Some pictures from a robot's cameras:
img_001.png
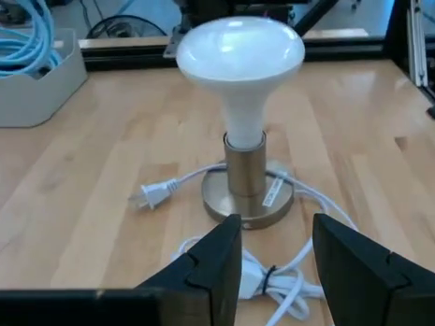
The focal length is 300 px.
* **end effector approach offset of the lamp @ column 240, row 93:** 113 millimetres
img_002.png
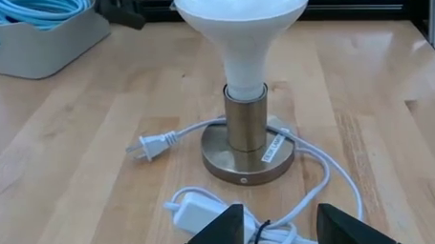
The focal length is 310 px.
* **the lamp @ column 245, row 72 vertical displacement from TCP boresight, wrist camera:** 37 millimetres up
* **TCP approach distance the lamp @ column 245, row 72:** 156 millimetres
